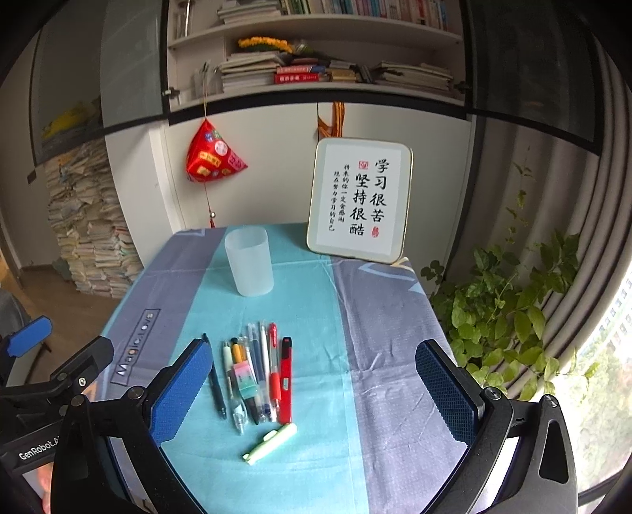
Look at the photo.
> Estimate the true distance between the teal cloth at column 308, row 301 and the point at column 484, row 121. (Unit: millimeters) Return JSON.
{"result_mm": 858}
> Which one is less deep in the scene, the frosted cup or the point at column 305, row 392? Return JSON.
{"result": "point at column 305, row 392"}
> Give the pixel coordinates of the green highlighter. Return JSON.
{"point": [271, 443]}
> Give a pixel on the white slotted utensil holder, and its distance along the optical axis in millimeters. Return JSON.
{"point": null, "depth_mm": null}
